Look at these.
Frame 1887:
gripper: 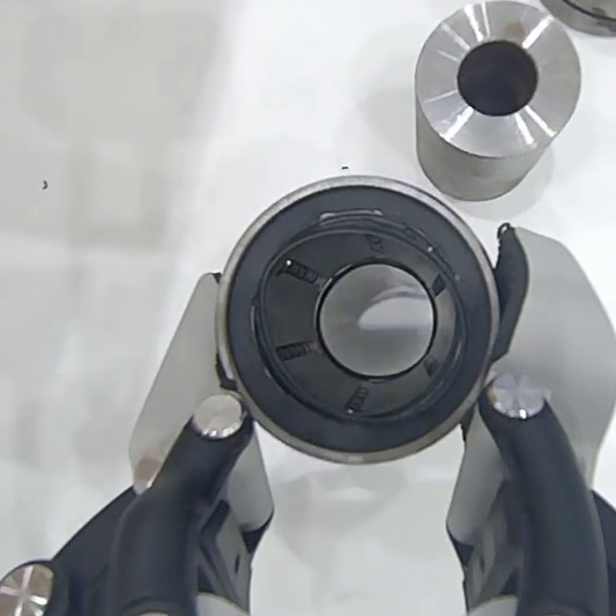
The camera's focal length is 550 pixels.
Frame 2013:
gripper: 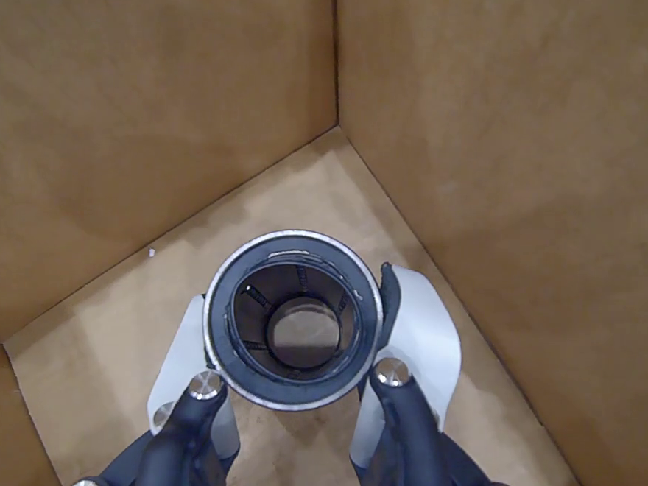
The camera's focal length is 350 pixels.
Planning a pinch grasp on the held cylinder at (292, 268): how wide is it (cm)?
Side to side, the width of the held cylinder at (292, 268) is about 4.9 centimetres.

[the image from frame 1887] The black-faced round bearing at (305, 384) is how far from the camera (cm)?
The camera is separated from the black-faced round bearing at (305, 384) by 10.4 centimetres.

